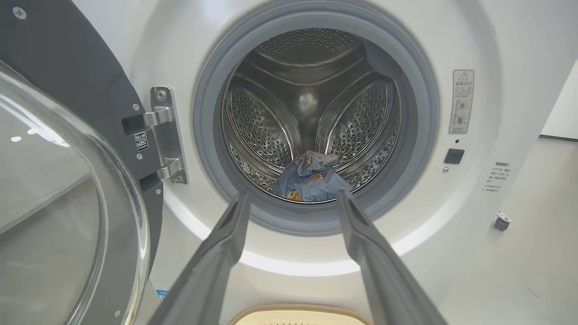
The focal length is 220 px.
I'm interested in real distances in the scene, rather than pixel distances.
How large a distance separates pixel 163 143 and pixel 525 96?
16.05 inches

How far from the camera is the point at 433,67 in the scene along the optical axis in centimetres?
23.0

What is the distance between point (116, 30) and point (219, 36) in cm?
10.5

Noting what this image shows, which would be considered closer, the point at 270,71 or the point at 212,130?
the point at 212,130

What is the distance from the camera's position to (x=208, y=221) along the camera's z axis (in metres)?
0.334

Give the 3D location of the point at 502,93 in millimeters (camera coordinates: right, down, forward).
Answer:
(222, -85, 222)

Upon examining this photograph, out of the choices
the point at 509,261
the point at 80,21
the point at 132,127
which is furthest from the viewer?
the point at 509,261

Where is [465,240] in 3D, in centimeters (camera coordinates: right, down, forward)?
(24.5, 9.4, 30.3)

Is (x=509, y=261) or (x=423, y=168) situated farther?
(x=509, y=261)

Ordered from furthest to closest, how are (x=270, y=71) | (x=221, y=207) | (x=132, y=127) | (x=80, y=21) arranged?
1. (x=270, y=71)
2. (x=221, y=207)
3. (x=132, y=127)
4. (x=80, y=21)

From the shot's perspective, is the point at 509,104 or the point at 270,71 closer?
the point at 509,104

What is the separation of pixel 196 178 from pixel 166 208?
0.197 feet

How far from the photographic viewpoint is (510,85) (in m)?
0.216

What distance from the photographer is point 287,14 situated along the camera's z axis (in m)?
0.218

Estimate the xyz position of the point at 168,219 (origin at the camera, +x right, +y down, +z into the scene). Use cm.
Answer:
(-17.5, 6.5, 31.4)

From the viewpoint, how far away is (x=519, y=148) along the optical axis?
0.240 metres

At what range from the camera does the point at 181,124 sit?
10.49 inches

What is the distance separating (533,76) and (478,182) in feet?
0.416

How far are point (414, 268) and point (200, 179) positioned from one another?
13.51 inches

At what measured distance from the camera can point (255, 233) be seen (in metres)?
0.339

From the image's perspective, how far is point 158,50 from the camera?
0.226 m

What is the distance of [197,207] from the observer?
0.324 m

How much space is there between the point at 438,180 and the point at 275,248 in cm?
25.0
